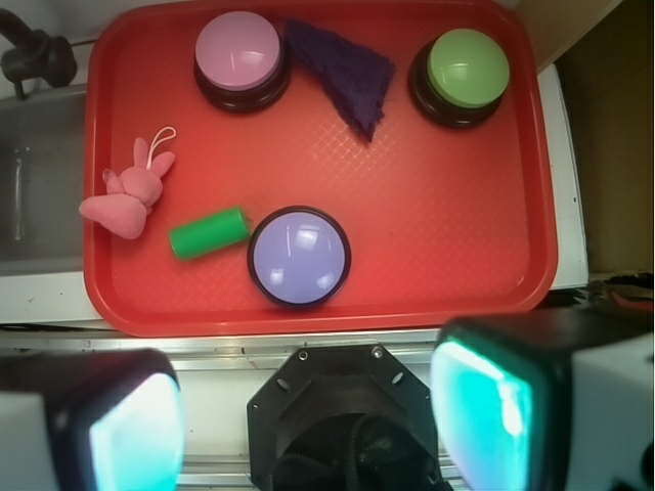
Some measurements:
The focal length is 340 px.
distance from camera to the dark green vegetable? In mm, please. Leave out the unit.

not in view

Is a dark purple cloth visible?

yes

What is the distance between the camera and the lavender-blue button? In mm, please. Leave out the unit.

269

What's the depth of the spot at (16, 288) in this frame? In mm, please. Leave out the unit.

313

